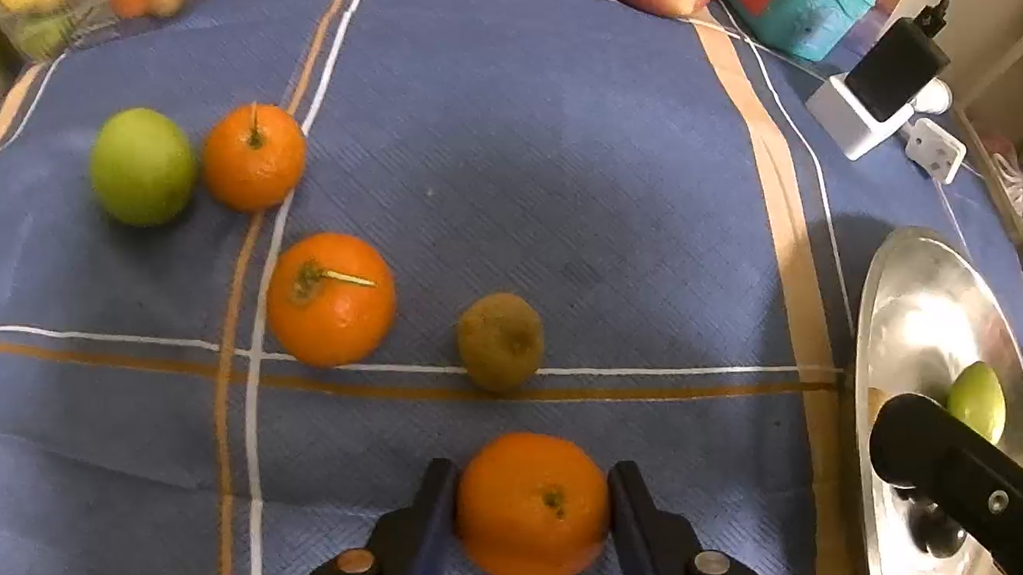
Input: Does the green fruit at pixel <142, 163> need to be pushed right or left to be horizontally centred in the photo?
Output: Right
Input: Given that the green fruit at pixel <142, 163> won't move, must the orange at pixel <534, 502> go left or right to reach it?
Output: Left
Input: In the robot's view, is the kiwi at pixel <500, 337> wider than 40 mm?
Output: No
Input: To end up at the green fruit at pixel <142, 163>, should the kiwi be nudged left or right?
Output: Left
